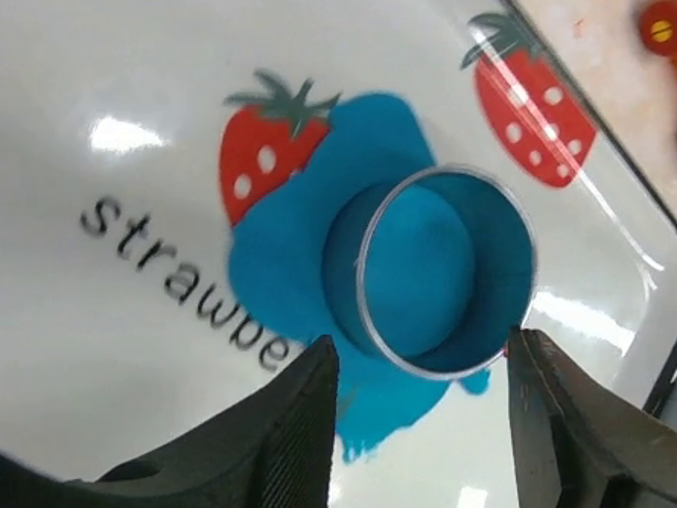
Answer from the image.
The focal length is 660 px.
What's the left-right separation from the fingertips to the soft bright-blue modelling-clay dough seen at [375, 151]? Give it in cm. 2.1 centimetres left
For the tray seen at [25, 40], what's the left/right correction for the gripper? Give it in cm. 11.3 centimetres left
What forward distance along the approach axis separates the fingertips from the tray? Give it in cm. 8.1 centimetres
